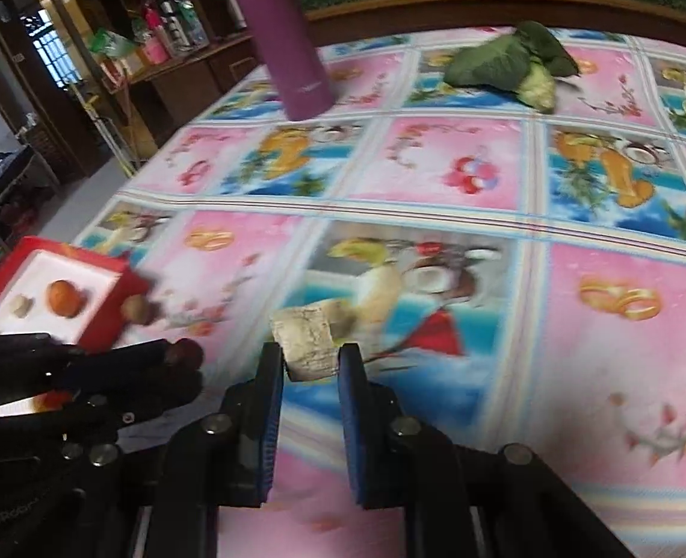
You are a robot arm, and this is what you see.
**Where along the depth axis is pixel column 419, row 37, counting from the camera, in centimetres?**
40.6 centimetres.

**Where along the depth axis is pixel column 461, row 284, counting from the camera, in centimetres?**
19.2 centimetres.

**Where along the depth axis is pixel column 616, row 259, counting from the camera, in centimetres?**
17.0 centimetres.

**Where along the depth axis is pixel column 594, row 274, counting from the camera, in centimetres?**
16.9 centimetres.

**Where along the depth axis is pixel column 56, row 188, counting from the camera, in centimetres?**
286.5 centimetres.

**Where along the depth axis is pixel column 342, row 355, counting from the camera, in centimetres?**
12.0 centimetres.

